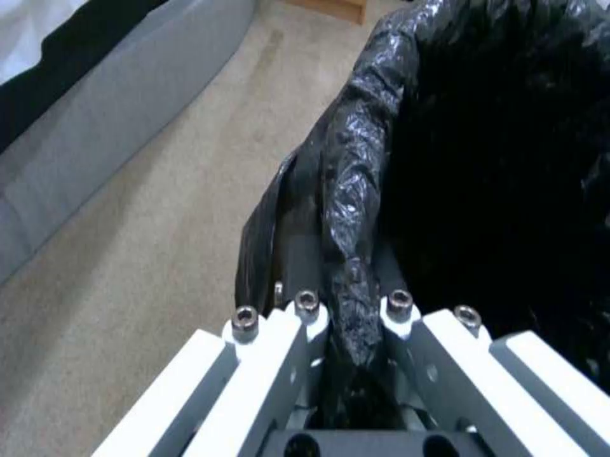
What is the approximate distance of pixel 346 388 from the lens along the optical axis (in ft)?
0.298

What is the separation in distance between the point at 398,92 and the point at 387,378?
8.6cm

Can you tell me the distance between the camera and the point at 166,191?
2.146ft

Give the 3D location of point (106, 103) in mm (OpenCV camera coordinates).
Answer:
(-377, -176, 580)

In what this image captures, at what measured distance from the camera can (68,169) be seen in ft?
1.788

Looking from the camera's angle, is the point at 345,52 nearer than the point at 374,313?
No

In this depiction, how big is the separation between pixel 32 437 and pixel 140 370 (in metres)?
0.134

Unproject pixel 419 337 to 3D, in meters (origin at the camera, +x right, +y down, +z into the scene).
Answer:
(0.032, 0.023, 0.087)

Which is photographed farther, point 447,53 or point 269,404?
point 447,53

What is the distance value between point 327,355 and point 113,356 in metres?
0.495

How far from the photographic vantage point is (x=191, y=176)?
68.6 centimetres

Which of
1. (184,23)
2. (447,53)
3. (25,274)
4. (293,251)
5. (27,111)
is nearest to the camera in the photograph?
(293,251)

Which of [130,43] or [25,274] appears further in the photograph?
[130,43]

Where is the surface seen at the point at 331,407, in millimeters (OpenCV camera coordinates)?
(8, 41, 95)

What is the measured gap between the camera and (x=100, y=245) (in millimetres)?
566

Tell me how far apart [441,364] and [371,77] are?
0.295ft

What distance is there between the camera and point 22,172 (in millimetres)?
471

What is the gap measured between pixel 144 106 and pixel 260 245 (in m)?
0.651

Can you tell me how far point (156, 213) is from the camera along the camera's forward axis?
620mm

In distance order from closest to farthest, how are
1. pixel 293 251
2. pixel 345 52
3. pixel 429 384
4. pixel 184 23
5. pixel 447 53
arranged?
pixel 429 384, pixel 293 251, pixel 447 53, pixel 184 23, pixel 345 52

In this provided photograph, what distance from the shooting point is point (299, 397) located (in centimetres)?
9.4

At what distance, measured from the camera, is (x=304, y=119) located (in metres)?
0.852

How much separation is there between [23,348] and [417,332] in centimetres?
59.7
